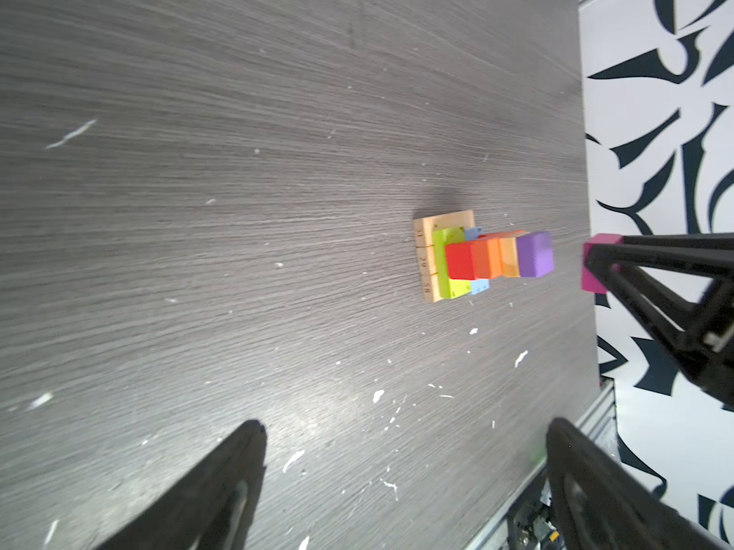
Estimate depth: the spot at pixel x=197, y=216.

19.0cm

Check: the spot at pixel x=86, y=326 nearer than 40cm to camera? Reply YES or NO.

YES

How far is it from the spot at pixel x=723, y=354 over to the spot at pixel x=694, y=359?

1.2cm

Does the spot at pixel x=282, y=228 appear closer to the camera than the spot at pixel x=146, y=142 in this picture? Reply YES or NO.

NO

